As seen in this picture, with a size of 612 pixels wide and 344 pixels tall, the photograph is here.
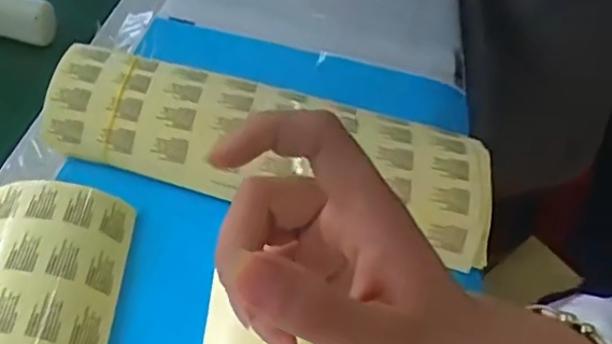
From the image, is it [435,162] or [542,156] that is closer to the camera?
[435,162]

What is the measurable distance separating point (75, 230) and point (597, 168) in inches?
45.15

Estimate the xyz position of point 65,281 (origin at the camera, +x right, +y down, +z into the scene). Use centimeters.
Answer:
(-13.6, 6.2, 33.6)

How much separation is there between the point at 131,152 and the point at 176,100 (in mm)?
48

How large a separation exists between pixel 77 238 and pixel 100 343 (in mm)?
66

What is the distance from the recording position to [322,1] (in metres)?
1.039

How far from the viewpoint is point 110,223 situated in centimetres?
37.8

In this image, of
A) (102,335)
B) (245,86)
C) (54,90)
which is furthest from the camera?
(245,86)

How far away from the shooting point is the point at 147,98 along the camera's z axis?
0.420 m

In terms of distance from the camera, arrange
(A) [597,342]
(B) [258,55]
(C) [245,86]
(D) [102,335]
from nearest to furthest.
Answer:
1. (A) [597,342]
2. (D) [102,335]
3. (C) [245,86]
4. (B) [258,55]

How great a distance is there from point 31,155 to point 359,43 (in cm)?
40.0

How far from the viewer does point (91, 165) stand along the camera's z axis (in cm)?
42.1

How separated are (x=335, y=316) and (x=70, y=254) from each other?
0.209m

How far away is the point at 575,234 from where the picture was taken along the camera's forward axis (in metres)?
1.354

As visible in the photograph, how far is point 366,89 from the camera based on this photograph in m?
0.587

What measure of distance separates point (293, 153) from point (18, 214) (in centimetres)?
22.7

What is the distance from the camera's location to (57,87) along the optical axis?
1.349 feet

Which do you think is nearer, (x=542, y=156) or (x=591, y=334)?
(x=591, y=334)

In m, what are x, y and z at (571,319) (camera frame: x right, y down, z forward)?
(0.122, 0.068, 0.307)

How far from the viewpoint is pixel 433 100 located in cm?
58.8

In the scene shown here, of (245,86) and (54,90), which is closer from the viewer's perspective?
(54,90)

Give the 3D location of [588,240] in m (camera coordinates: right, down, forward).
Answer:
(0.592, 0.141, 1.396)

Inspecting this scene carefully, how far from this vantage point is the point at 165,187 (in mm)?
420
